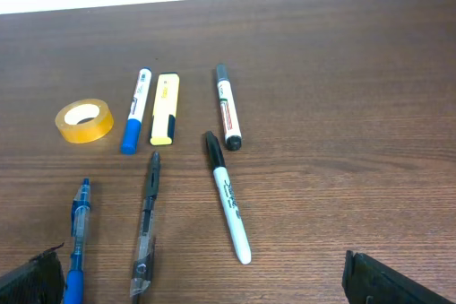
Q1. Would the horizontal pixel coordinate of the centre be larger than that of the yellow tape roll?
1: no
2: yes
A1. 2

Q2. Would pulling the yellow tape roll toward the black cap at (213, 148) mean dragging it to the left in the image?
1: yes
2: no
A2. 2

